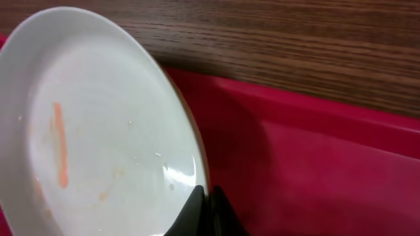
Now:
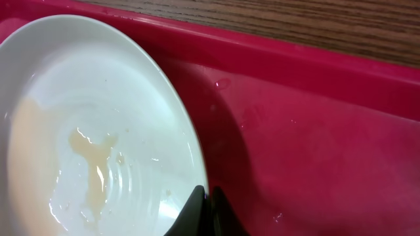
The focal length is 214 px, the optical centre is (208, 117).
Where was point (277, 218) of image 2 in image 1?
hidden
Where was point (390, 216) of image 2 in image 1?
[286, 205]
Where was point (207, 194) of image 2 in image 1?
on the gripper
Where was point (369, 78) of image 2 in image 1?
[251, 97]
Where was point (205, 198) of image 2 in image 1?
on the gripper
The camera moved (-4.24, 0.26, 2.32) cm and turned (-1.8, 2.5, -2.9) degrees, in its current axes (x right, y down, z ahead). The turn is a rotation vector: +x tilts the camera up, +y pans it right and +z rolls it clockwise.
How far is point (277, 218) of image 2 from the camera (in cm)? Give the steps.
Same point in image 1: hidden, so can't triangulate
Depth ≈ 10.1 cm
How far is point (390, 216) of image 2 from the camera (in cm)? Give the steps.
Same point in image 1: (286, 205)
Lens distortion: small
Corrected for the turn = (286, 205) rotated by (1.8, -2.5, 2.9) degrees = (270, 200)
Parallax in x = 270 - 390 = -120 px
Pixels from centre = 270 - 208 = 62 px
Depth = (focal length · move right - pixels from centre · move ahead) / parallax = (214 · (-4.24) - 62 · 2.32) / (-120) = (-907.36 - 143.84) / (-120) = -1051.2 / (-120) = 8.8 cm
